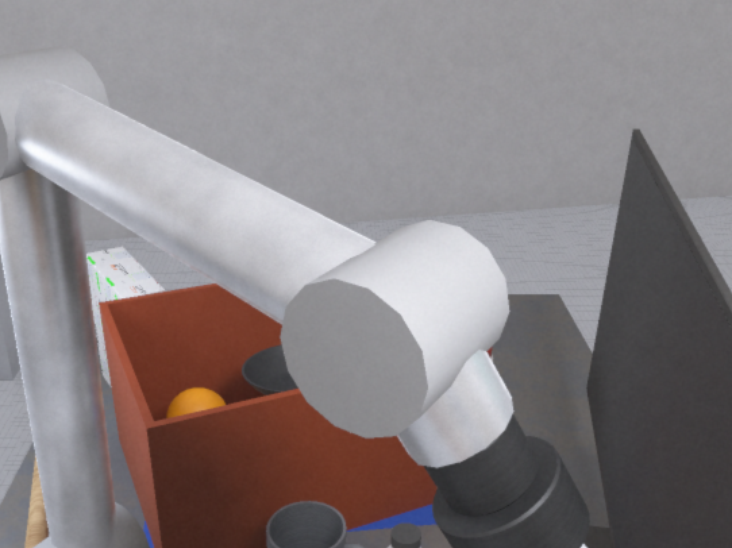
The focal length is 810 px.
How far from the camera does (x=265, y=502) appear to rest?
3.013ft

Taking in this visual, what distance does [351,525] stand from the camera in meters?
0.993

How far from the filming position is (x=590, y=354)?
1399mm

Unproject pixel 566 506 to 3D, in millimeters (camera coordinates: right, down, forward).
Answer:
(108, 125, 426)

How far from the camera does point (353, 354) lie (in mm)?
376

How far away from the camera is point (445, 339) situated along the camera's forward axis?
37.0 cm

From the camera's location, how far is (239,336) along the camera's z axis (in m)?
1.157

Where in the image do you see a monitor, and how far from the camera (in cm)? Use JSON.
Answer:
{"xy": [675, 447], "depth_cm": 64.4}

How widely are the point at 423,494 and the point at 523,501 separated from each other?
625mm

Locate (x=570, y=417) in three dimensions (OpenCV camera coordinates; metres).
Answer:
(0.314, 0.221, 1.224)

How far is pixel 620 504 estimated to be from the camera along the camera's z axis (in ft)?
2.723

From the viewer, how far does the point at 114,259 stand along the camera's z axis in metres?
1.197

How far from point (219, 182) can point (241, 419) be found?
445mm
